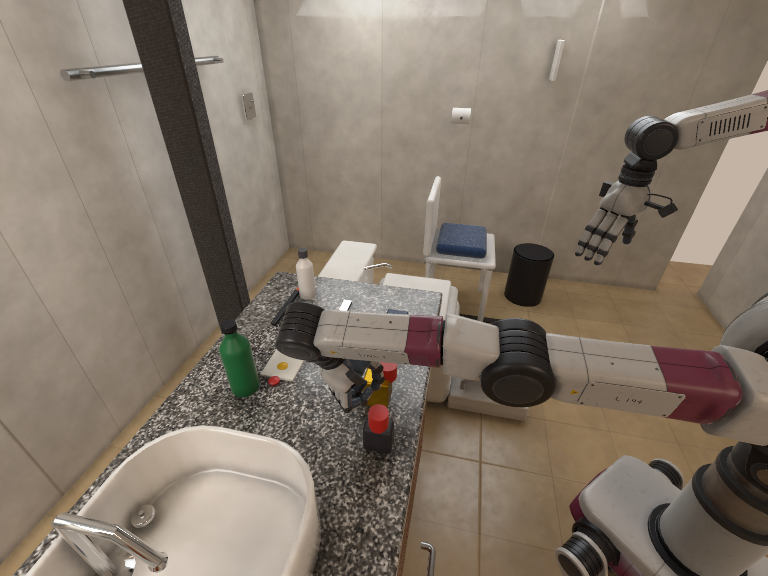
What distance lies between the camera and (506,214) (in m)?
2.776

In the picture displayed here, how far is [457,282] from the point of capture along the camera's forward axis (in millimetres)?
2913

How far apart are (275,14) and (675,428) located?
3.224m

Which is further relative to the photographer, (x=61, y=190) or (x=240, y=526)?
(x=61, y=190)

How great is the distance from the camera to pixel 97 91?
148.5 cm

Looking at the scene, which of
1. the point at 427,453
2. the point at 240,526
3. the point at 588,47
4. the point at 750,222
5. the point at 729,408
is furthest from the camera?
the point at 750,222

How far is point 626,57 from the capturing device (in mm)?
2144

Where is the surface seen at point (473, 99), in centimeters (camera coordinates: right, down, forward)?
(56.5, -119.0, 242.1)

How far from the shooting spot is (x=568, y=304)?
105.90 inches

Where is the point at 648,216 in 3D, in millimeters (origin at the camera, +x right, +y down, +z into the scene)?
(1775, -480, 2573)

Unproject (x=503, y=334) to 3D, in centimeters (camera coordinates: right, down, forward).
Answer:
(16.5, 6.4, 53.0)

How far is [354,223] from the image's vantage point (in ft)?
10.120

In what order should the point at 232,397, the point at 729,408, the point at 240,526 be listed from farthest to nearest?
the point at 232,397 → the point at 240,526 → the point at 729,408

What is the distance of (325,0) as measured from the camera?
7.565ft

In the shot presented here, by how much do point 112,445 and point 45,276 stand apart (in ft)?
2.775

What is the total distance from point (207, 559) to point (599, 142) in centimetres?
276.7

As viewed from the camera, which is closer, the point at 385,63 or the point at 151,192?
the point at 151,192

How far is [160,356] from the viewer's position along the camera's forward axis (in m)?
1.997

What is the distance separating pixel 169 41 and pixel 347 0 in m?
1.342

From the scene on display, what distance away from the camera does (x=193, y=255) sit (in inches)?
84.51

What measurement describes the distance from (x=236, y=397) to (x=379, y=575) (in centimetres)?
49.4

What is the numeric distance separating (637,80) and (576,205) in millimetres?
772
